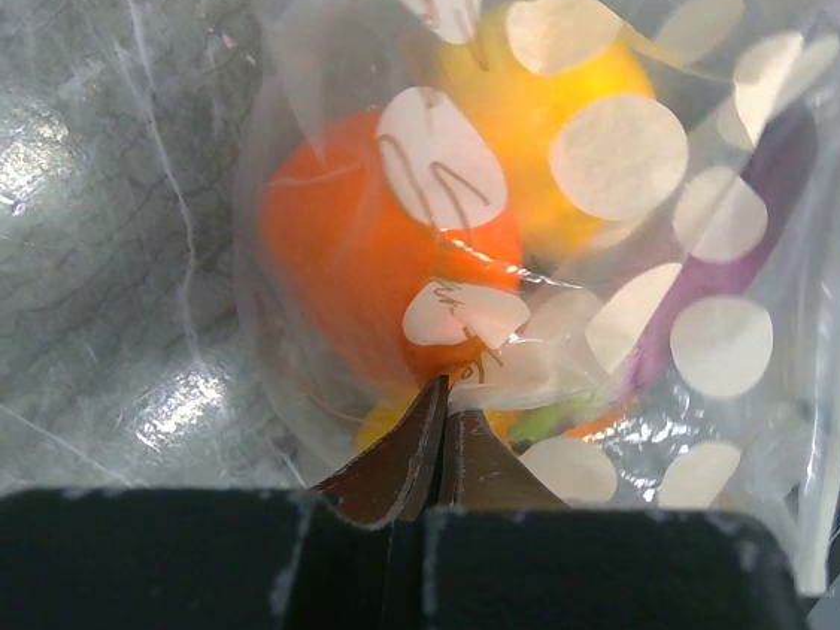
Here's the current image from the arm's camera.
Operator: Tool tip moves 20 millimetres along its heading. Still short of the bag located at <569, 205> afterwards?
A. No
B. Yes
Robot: B
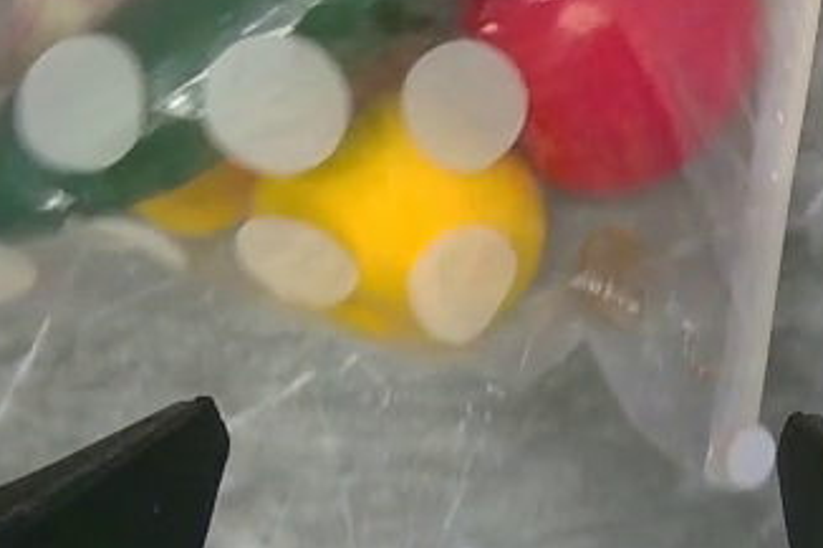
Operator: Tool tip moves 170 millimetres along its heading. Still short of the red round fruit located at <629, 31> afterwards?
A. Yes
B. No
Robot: B
